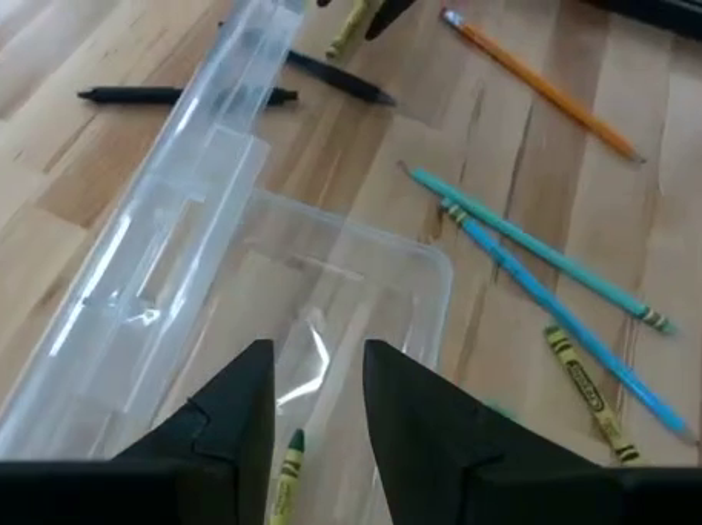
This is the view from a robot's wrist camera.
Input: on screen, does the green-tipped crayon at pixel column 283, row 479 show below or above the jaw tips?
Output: below
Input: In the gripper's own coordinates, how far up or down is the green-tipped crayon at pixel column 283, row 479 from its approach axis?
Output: down by 4.6 inches
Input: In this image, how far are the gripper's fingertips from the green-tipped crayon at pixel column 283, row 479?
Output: roughly 5.9 inches
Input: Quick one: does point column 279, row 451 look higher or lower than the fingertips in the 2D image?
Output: lower
